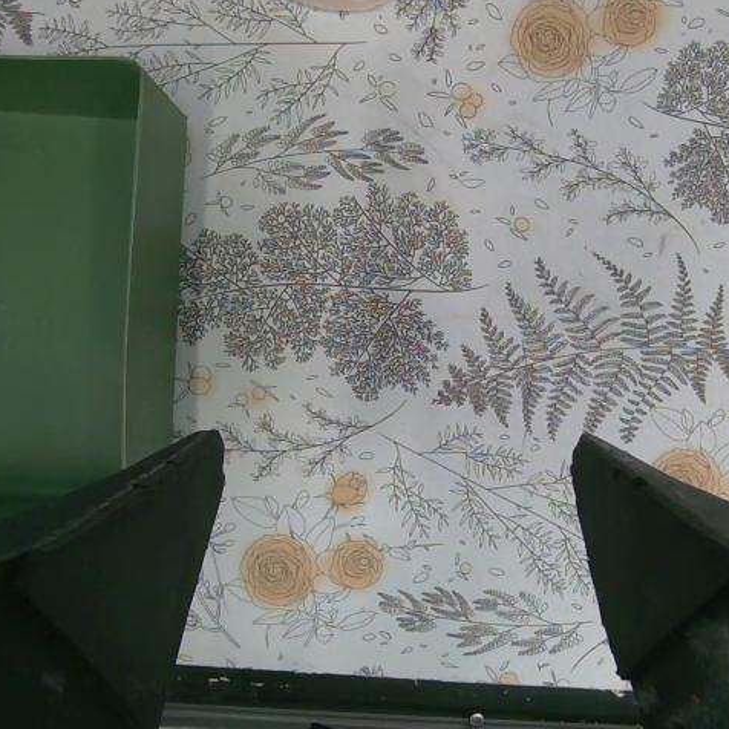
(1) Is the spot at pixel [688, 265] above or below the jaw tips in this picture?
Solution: above
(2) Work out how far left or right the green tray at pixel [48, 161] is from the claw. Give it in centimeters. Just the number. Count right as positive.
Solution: -17.5
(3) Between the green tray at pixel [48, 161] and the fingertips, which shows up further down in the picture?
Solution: the fingertips
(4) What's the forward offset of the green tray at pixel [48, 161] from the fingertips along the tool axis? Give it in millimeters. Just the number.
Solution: 185
